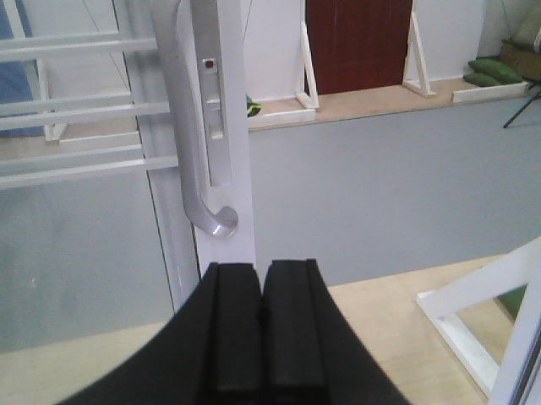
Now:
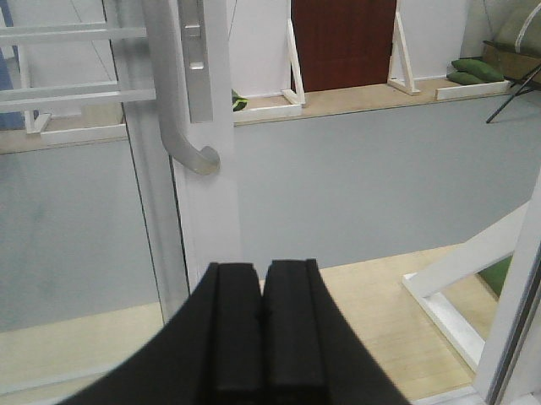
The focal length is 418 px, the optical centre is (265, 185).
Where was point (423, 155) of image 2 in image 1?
[439, 163]
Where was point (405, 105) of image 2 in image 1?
[420, 109]
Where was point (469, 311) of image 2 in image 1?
[484, 332]
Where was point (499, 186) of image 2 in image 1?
[515, 197]
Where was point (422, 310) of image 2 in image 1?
[436, 331]
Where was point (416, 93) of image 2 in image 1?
[431, 95]
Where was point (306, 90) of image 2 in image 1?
[320, 93]
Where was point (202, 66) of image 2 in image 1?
[222, 134]
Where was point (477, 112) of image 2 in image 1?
[494, 116]
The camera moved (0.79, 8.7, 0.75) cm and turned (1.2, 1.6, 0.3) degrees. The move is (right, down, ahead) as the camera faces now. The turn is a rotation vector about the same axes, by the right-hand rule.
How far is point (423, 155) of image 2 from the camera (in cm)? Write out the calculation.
Same point in image 1: (439, 163)
Lens distortion: small
Without the rotation = (439, 163) rotated by (-1.2, -1.6, -0.3) degrees = (425, 171)
Parallax in y = 171 - 155 = 16 px
Pixels from centre = 171 - 185 = -14 px
Depth = (focal length * move down - pixels from centre * move ahead) / parallax = (418 * 8.7 - (-14) * 0.75) / 16 = (3636.6 - (-10.5)) / 16 = 3647.1 / 16 = 227.9 cm
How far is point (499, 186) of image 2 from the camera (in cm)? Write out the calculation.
Same point in image 1: (515, 197)
Lens distortion: small
Without the rotation = (515, 197) rotated by (-1.2, -1.6, -0.3) degrees = (500, 204)
Parallax in y = 204 - 186 = 18 px
Pixels from centre = 204 - 185 = 19 px
Depth = (focal length * move down - pixels from centre * move ahead) / parallax = (418 * 8.7 - 19 * 0.75) / 18 = (3636.6 - 14.25) / 18 = 3622.35 / 18 = 201.2 cm
